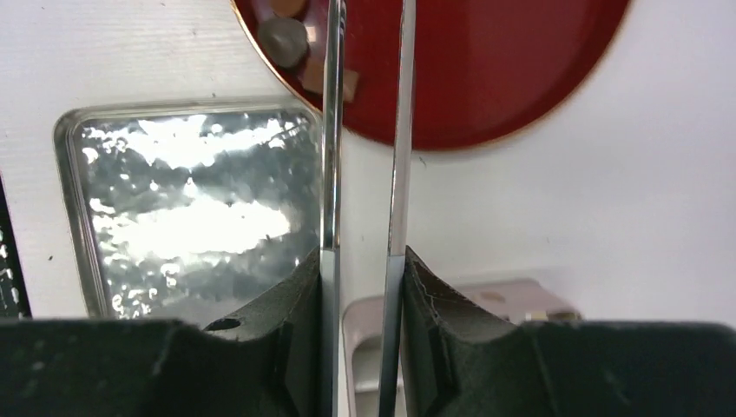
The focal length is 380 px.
Give me the range from the camera to the spot at pixel 606,288.
approx. 34.0 cm
the depth at the spot at pixel 161,149?
approx. 27.3 cm
Depth to the spot at pixel 605,217, please.
approx. 32.8 cm
Between the spot at pixel 63,262 and the spot at pixel 161,149, what's the distance?
approx. 11.4 cm
Say the depth of the spot at pixel 125,309.
approx. 28.8 cm
In this photo, does the spot at pixel 641,68 lie less than 10 cm from the point the shot was taken from? Return a boolean.
false
quick q: the spot at pixel 494,141 under 63 cm from the cam? Return a boolean.
true
how far away is the spot at pixel 63,262 from the camera in this shot
approx. 27.8 cm
